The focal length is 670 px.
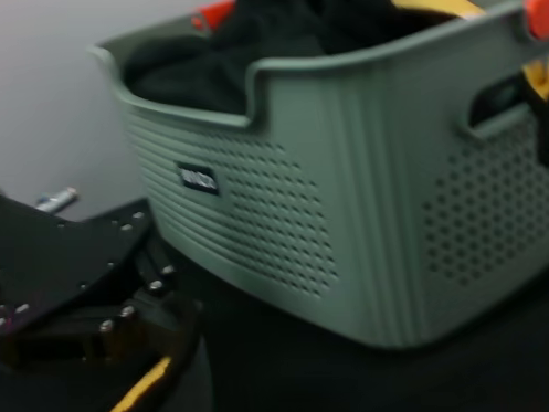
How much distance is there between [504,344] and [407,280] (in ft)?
0.238

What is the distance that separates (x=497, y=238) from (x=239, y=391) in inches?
6.95

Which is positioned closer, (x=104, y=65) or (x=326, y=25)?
(x=326, y=25)

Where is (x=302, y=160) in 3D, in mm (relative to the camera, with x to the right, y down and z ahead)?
(15, -25, 366)

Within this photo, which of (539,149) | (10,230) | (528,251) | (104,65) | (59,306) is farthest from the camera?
(104,65)

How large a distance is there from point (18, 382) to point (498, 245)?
32.0 cm

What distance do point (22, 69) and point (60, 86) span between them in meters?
0.039

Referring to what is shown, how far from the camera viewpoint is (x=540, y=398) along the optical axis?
13.52 inches

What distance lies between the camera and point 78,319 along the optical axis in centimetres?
26.7

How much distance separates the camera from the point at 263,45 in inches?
16.57

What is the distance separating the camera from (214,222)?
0.481 m

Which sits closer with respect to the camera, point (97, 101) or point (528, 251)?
point (528, 251)

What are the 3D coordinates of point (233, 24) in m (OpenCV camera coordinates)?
(-0.029, -0.128, 0.469)

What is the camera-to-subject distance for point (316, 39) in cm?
38.8

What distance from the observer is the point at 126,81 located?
0.508m

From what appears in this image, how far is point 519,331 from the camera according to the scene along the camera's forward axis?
1.292ft

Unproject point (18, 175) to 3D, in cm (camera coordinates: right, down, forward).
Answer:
(-25.9, -3.2, 68.7)

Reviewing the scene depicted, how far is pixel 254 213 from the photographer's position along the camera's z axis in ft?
1.406

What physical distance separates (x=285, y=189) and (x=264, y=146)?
0.091ft

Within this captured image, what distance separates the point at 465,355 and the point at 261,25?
24.4 centimetres

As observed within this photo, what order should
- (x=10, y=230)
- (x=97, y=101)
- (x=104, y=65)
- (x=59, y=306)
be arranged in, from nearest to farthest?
(x=59, y=306)
(x=10, y=230)
(x=104, y=65)
(x=97, y=101)

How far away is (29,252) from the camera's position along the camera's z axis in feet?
0.962

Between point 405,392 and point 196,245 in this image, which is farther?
point 196,245
